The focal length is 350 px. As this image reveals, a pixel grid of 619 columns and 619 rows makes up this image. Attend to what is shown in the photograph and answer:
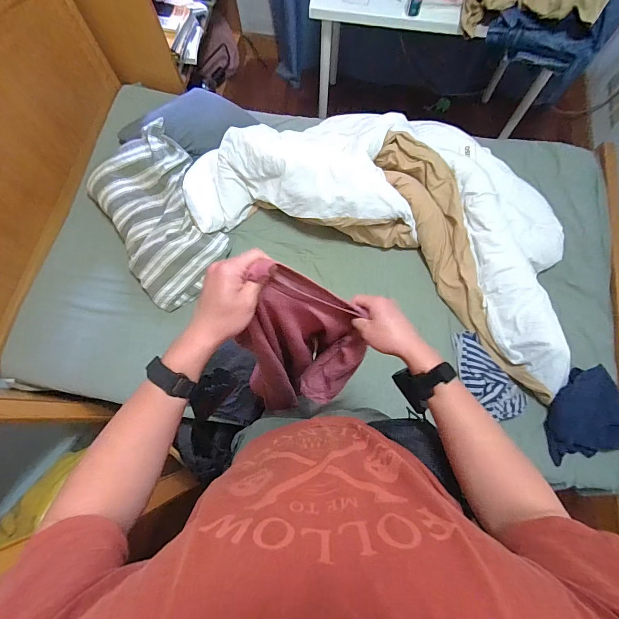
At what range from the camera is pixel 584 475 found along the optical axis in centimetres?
105.4

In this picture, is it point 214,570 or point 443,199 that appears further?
point 443,199

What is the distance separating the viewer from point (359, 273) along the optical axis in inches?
51.03

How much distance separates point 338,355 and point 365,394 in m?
0.501

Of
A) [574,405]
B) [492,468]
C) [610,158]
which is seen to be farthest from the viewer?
[610,158]

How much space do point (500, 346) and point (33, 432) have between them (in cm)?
160.7

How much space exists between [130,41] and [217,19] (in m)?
0.744

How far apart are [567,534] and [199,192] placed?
1.287 metres

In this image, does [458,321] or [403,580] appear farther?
[458,321]

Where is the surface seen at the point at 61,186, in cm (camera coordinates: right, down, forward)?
(-91.8, -45.6, 128.2)

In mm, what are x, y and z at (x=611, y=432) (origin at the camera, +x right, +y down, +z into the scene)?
(922, 375, 1058)

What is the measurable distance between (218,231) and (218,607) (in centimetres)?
119.6

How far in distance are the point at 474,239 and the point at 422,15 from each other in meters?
0.927

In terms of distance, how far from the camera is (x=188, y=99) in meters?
1.380

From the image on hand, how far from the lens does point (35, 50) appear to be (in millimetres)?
1108

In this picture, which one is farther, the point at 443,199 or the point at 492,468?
the point at 443,199

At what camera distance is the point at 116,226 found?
1.230 metres

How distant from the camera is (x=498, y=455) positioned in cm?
43.2

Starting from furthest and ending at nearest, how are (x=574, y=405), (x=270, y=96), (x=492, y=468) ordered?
(x=270, y=96), (x=574, y=405), (x=492, y=468)

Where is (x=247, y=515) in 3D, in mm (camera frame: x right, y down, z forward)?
(-51, 169, 284)

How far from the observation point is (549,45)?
1.219 m

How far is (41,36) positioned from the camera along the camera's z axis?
3.691 feet

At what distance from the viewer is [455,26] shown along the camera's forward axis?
1.330 m
